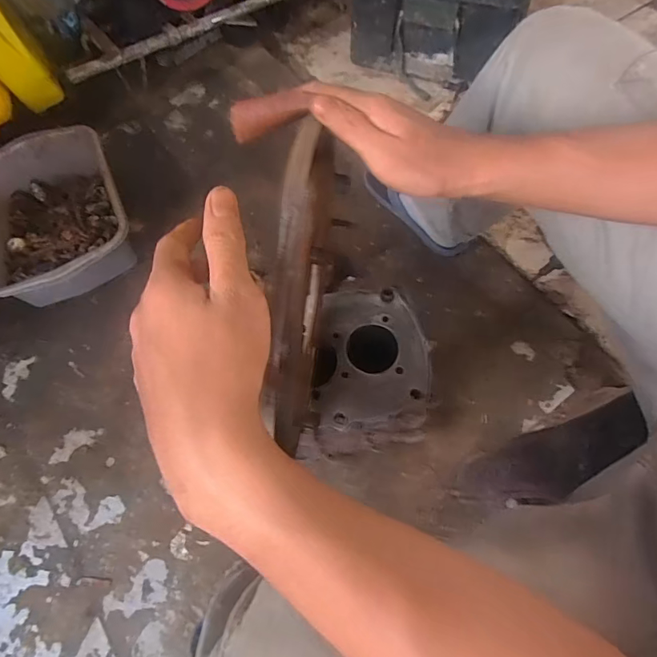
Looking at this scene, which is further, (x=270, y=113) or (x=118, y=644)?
(x=118, y=644)

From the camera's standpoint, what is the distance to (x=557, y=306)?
0.839m

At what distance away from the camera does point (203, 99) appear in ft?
3.523

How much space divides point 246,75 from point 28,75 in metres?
0.473

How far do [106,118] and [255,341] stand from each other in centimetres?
117.7

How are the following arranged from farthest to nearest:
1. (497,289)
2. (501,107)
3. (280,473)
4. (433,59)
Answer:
(433,59) > (497,289) > (501,107) > (280,473)

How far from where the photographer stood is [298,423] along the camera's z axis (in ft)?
1.134

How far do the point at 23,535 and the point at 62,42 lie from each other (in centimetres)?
107.8

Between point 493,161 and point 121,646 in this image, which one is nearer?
point 493,161

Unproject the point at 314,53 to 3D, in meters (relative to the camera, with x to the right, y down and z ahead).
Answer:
(-0.036, -0.710, 1.179)

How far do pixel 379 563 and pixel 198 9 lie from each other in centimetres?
119.0

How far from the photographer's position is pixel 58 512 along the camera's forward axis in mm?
727

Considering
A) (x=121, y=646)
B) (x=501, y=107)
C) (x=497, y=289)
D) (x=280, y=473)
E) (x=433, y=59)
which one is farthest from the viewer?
(x=433, y=59)

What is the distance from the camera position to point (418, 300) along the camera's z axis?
33.80 inches

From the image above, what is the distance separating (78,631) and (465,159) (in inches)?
31.12

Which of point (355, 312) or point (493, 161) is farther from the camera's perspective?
point (355, 312)

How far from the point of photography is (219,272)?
219 millimetres

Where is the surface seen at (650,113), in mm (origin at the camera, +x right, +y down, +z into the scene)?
(255, -171, 370)

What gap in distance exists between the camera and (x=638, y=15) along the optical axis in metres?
1.168

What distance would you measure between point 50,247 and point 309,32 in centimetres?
85.6

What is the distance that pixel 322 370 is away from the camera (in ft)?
1.795

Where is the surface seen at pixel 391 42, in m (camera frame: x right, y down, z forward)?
(0.148, -0.674, 1.079)

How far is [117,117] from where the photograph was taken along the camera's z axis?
1.134 meters
